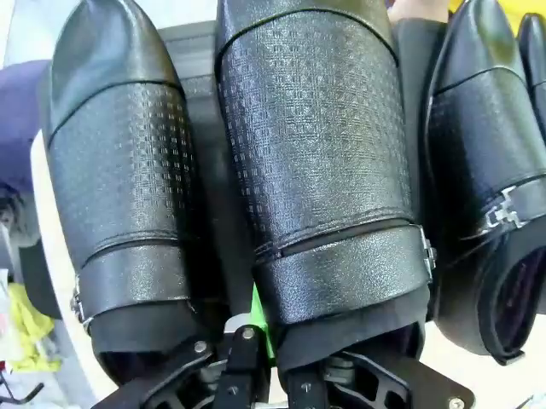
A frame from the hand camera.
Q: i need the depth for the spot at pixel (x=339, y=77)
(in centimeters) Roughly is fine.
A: It's 9 centimeters away.
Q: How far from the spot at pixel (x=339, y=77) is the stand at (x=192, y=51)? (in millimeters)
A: I get 109 millimeters.
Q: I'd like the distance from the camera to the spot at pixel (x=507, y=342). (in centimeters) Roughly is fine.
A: It's about 17 centimeters away.
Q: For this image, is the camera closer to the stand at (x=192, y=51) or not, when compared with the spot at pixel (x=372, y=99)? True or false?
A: False.
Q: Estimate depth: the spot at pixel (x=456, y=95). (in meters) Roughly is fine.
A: Estimated at 0.16 meters.
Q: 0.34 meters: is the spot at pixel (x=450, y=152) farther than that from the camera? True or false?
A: False.
